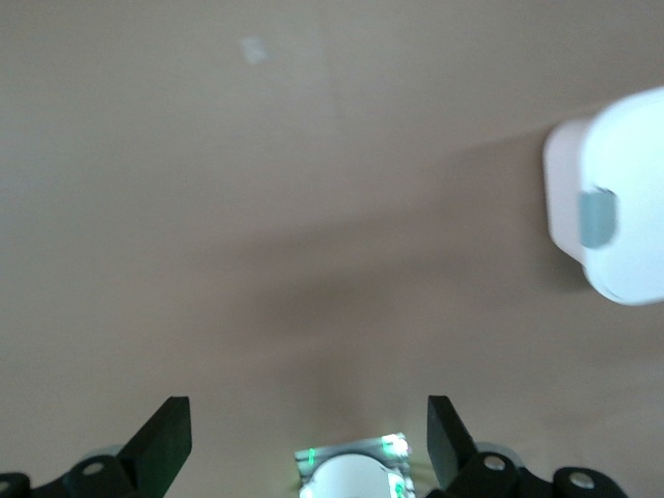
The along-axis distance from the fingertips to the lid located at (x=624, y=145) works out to 265mm.
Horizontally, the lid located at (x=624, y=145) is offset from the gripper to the right.
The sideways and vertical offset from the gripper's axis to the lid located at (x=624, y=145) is 310mm right and 152mm up.
